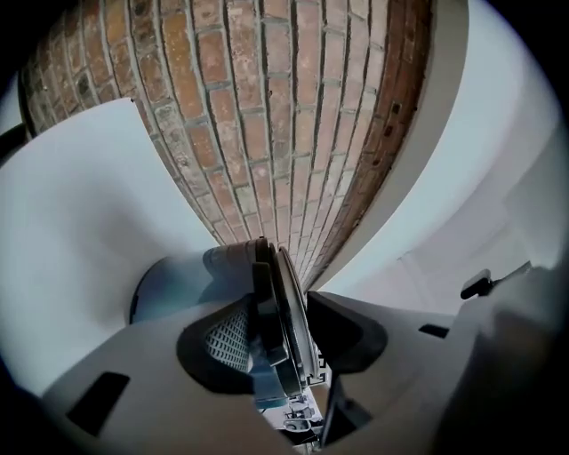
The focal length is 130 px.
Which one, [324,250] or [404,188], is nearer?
[404,188]

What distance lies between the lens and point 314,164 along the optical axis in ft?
1.185

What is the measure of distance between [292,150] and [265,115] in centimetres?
10.6

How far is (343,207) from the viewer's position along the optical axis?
21.90 inches

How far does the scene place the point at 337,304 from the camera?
6.9 cm

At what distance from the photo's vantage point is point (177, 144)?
0.733 ft

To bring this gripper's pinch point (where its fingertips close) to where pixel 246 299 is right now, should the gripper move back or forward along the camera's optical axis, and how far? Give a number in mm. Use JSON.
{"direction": "back", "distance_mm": 25}

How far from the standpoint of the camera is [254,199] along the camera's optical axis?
40.7 centimetres

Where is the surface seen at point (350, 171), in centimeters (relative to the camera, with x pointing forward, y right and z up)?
(40.9, 23.2, 18.5)

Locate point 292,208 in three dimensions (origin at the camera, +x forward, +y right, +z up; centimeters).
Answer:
(48.1, 3.6, 6.6)

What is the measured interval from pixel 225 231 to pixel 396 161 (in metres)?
0.687

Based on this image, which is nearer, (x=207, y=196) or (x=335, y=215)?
(x=207, y=196)

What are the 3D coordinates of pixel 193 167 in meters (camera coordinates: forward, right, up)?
(0.277, -0.214, 0.143)

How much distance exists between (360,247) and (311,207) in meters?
0.392

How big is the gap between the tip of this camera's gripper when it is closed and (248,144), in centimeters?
30.5

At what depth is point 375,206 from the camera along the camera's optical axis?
0.514 m

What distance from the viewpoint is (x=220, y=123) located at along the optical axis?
0.223 meters

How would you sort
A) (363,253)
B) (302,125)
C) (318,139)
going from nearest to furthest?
(302,125) < (318,139) < (363,253)

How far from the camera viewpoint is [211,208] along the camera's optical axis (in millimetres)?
385

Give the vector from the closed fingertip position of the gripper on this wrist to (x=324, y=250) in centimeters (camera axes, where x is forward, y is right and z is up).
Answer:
(77.3, 28.2, -10.6)

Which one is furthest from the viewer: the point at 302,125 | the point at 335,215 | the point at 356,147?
the point at 335,215

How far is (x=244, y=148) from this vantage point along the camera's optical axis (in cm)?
28.2

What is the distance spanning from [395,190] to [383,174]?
0.304 ft

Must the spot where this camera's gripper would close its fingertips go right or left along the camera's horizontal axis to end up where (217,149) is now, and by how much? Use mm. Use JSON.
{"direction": "left", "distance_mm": 154}

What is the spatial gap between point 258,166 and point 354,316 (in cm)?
35.0

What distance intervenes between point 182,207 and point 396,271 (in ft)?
10.249
